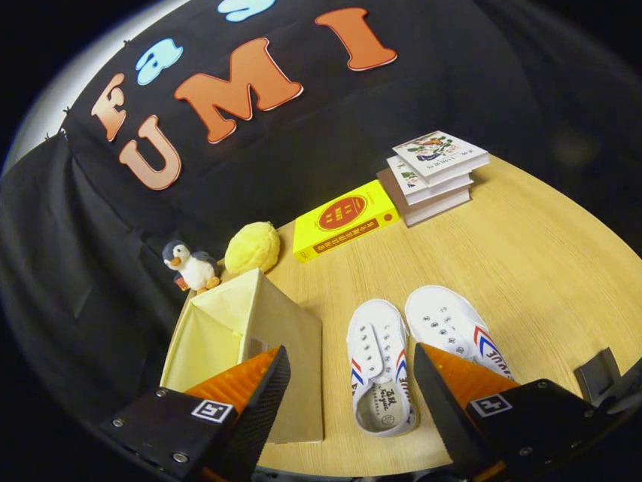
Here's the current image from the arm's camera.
Q: Estimate how far from the lens the light wooden tabletop at [537, 269] is.
A: 0.255 metres
Q: Of the two, the point at [250, 273] and the pale yellow fabric storage box at [249, 337], which one is farther back?
A: the point at [250, 273]
Q: How far does the camera sit from the point at [546, 198]?
A: 0.333 metres
Q: Where along the depth axis is the point at [506, 235], counting from the camera?
A: 0.338 metres
Q: Give the 3D distance separating the pale yellow fabric storage box at [249, 337] and the light wooden tabletop at [537, 269].
A: 0.399 metres
Q: Which is further into the scene, the point at [388, 388] or the point at [394, 74]?
A: the point at [394, 74]
Q: Looking at this photo, is the point at [312, 279] or the point at [337, 415] farther from where the picture was taken?
A: the point at [312, 279]
